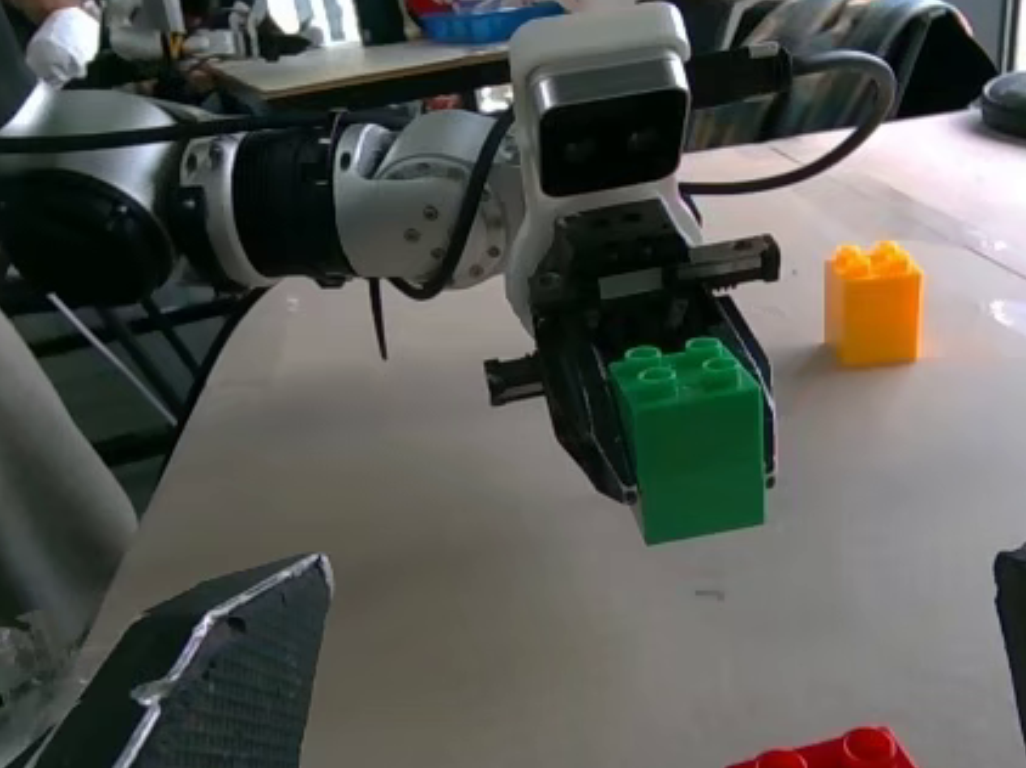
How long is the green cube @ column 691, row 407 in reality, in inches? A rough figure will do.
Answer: 2 inches
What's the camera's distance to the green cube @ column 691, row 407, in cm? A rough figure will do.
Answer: 22 centimetres
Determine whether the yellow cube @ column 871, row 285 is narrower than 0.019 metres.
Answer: no
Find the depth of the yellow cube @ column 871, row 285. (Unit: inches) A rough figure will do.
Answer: 14 inches
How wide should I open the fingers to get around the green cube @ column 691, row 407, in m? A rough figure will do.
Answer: 0.03 metres
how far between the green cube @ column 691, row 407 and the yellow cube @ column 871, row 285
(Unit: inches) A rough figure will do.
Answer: 7 inches
